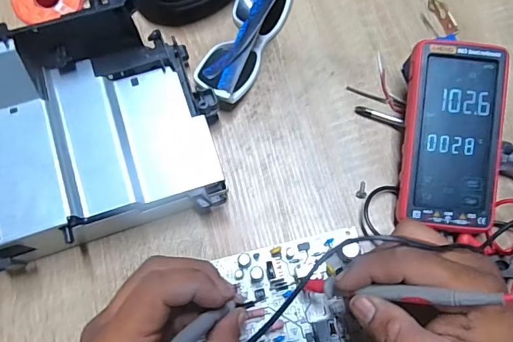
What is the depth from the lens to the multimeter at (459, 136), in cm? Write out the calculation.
Opposite edges: (462, 41), (443, 231)
Real span across the line of sight ≈ 15.4 cm
Span in the image = √((462 − 443)² + (231 − 41)²) = 191 px
Focal length ≈ 420 px
Depth = focal length × real span ÷ span in the image = 420 × 15.4 ÷ 191 = 33.9 cm
